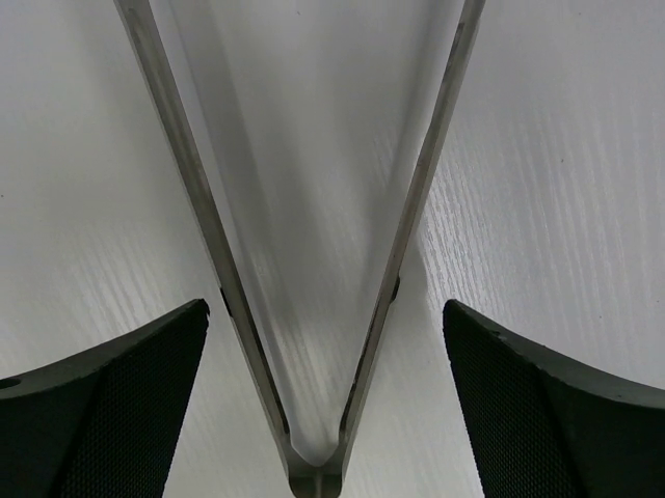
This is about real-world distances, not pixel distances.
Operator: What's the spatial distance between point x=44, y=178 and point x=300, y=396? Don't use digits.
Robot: One hundred thirty-four millimetres
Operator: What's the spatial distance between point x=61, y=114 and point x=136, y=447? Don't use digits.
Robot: One hundred twenty-two millimetres
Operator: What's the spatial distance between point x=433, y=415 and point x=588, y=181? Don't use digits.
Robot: One hundred sixteen millimetres
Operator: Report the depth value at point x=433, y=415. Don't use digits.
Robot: One hundred seventy-nine millimetres
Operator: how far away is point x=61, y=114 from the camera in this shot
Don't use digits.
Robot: One hundred forty-seven millimetres
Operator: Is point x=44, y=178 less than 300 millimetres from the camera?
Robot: Yes
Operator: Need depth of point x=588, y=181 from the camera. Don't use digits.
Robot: One hundred fifty-six millimetres
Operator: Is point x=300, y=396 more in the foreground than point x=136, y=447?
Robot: No
